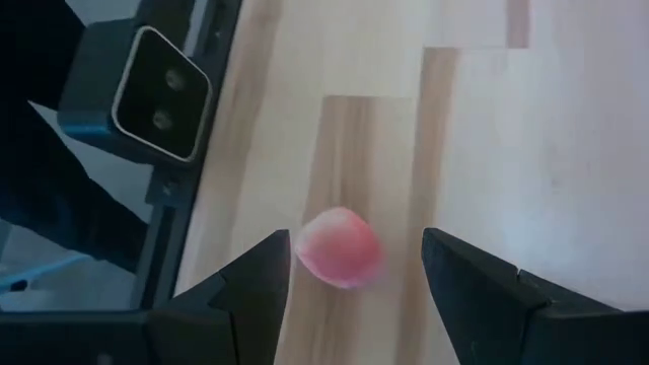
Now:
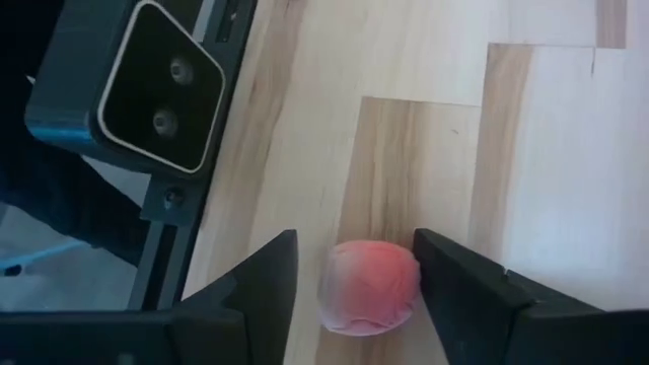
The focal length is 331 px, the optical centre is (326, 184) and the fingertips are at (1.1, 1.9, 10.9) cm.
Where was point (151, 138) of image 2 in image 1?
[153, 132]
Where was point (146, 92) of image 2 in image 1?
[148, 97]
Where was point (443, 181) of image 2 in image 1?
[389, 166]
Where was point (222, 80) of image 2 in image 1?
[208, 86]
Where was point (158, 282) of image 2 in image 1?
[157, 269]
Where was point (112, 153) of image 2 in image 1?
[123, 143]
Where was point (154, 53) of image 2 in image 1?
[153, 67]
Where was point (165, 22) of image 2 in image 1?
[162, 43]
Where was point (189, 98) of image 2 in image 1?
[181, 102]
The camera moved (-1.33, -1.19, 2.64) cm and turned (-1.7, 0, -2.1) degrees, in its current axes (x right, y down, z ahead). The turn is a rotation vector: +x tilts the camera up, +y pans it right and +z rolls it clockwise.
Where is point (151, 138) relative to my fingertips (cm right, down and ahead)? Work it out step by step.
Match in image 1: (153, 132)
Lens distortion: small
With the camera's turn undone = (153, 132) rotated by (1.7, 0, 2.1) degrees = (154, 116)
Shift in y = 116 - 138 = -22 px
Pixels from centre = 116 - 184 = -68 px
Depth = (focal length * move down - pixels from centre * move ahead) / shift = (331 * (-1.19) - (-68) * 2.64) / (-22) = (-393.89 - (-179.52)) / (-22) = -214.37 / (-22) = 9.7 cm
Right of the camera = (x - centre x) * depth / focal length = (151 - 326) * 9.7 / 331 = -5.1 cm
Down from the camera = (y - centre y) * depth / focal length = (138 - 184) * 9.7 / 331 = -1.3 cm
Offset = (right, down, depth) - fingertips = (-5.1, -1.3, 9.7) - (1.1, 1.9, 10.9) = (-6.2, -3.2, -1.2) cm
Would the fingertips close on that exact spot? no
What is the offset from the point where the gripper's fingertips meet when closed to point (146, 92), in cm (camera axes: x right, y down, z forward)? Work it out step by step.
Match in image 1: (148, 97)
Lens distortion: small
With the camera's turn undone = (148, 97) rotated by (1.7, 0, 2.1) degrees = (150, 80)
Shift in y = 80 - 92 = -12 px
Pixels from centre = 80 - 184 = -104 px
Depth = (focal length * move down - pixels from centre * move ahead) / shift = (331 * (-1.19) - (-104) * 2.64) / (-12) = (-393.89 - (-274.56)) / (-12) = -119.33 / (-12) = 9.9 cm
Right of the camera = (x - centre x) * depth / focal length = (146 - 326) * 9.9 / 331 = -5.4 cm
Down from the camera = (y - centre y) * depth / focal length = (92 - 184) * 9.9 / 331 = -2.8 cm
Offset = (right, down, depth) - fingertips = (-5.4, -2.8, 9.9) - (1.1, 1.9, 10.9) = (-6.5, -4.7, -1.0) cm
Would the fingertips close on that exact spot? no
